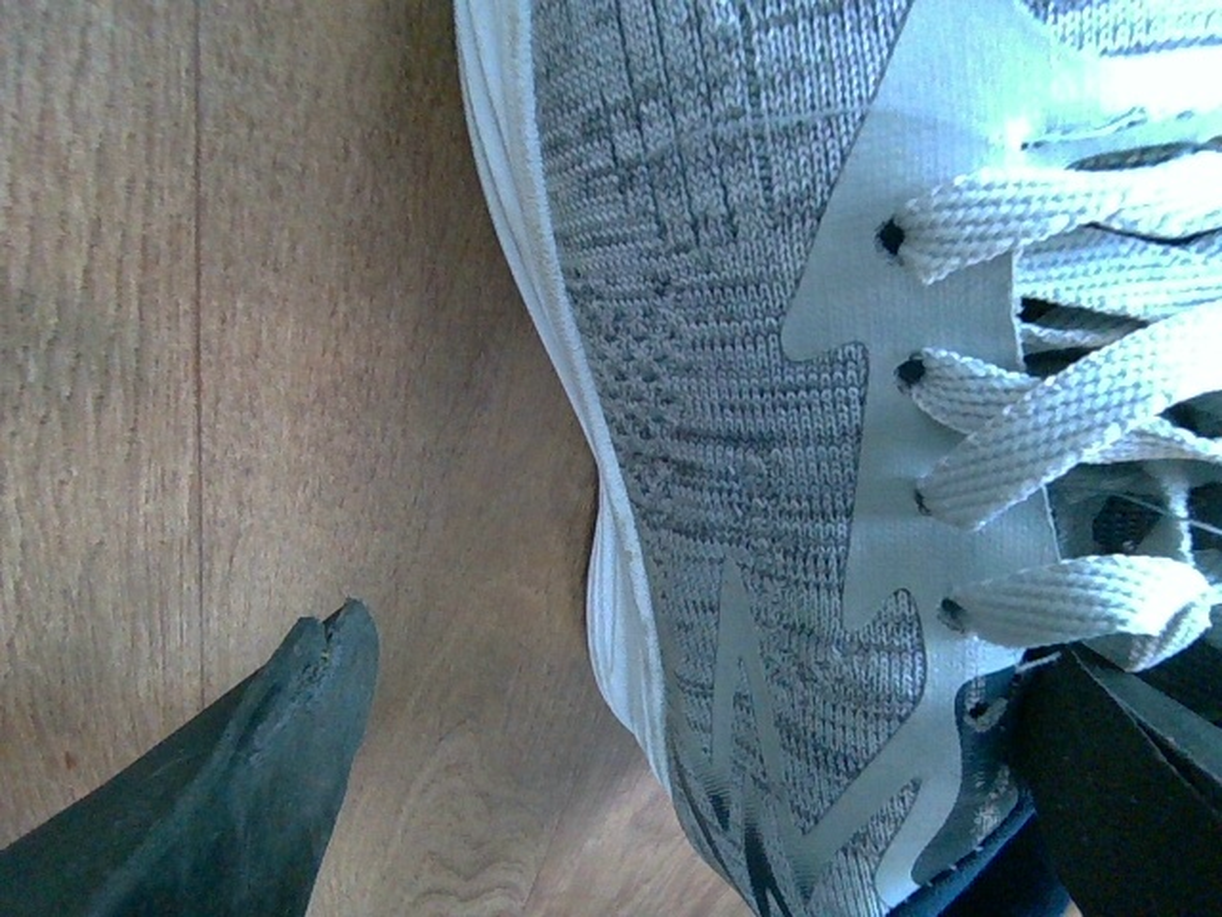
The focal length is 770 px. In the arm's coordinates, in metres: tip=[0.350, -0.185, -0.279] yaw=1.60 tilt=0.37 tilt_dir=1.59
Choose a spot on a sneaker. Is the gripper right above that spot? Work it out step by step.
Sneaker: pixel (766, 383)
Where the gripper would land: (625, 551)
Error right in the image ≈ 0.007 m
Error up in the image ≈ 0.036 m
Image right, in the arm's axes = (cos(yaw), sin(yaw)) = (cos(1.60), sin(1.60)) = (-0.029, 1.000)
Image up, in the arm's axes = (-sin(yaw), cos(yaw)) = (-1.000, -0.029)
Move = error right * image right + error up * image up = 0.007 * (-0.029, 1.000) + 0.036 * (-1.000, -0.029) = (-0.036, 0.006) m
Goal = tip + move = (0.350, -0.185) + (-0.036, 0.006) = (0.314, -0.179) m
Distance to move = sqrt((-0.036)^2 + 0.006^2) = 0.036 m
Lined up (within 0.02 m)? 0.036 >= 0.02, so no
